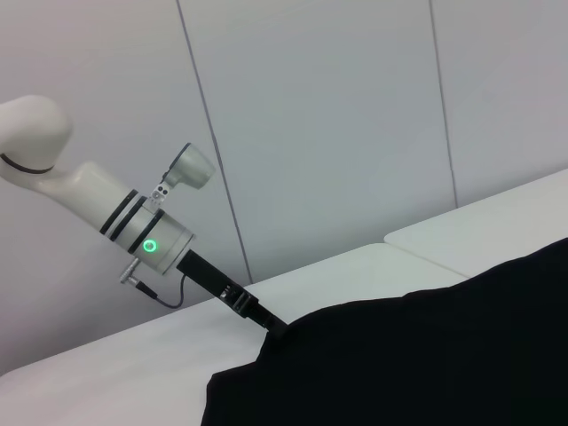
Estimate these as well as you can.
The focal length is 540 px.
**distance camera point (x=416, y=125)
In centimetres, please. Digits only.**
90.4

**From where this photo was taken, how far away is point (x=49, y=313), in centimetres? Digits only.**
80.0

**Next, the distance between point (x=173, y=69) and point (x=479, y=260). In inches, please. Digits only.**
19.6

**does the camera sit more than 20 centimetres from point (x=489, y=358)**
Yes.

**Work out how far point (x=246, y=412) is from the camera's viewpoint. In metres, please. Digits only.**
0.503

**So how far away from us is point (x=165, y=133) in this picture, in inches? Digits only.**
31.3

